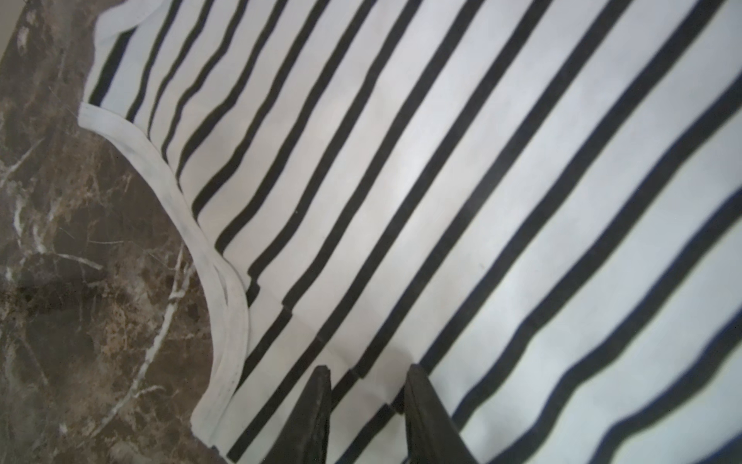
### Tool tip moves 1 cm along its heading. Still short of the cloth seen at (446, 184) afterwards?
yes

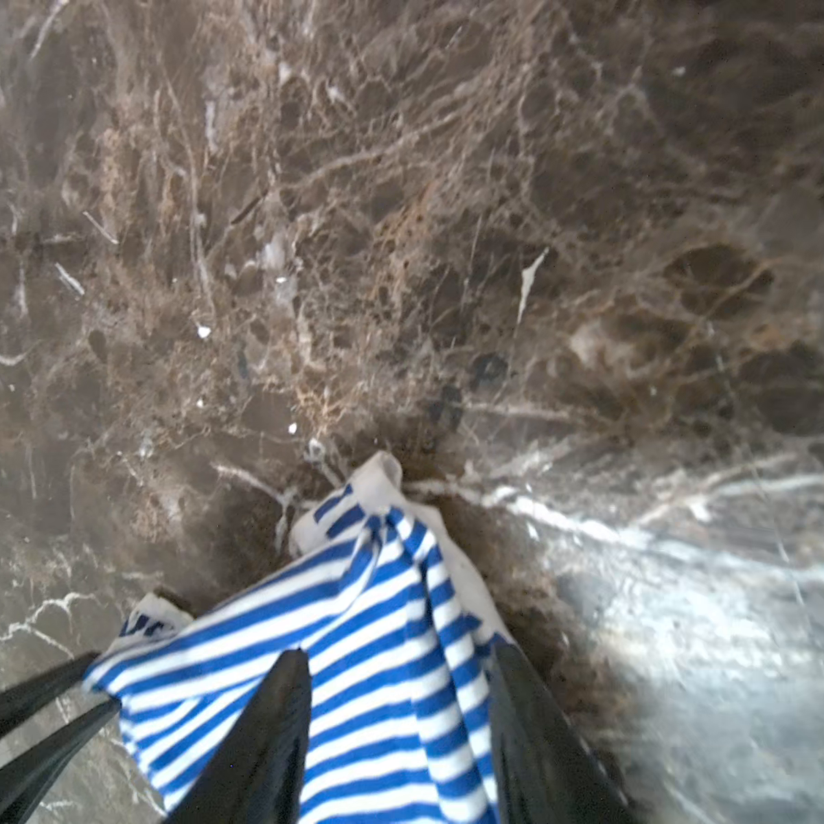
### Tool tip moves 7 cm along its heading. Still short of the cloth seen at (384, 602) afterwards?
no

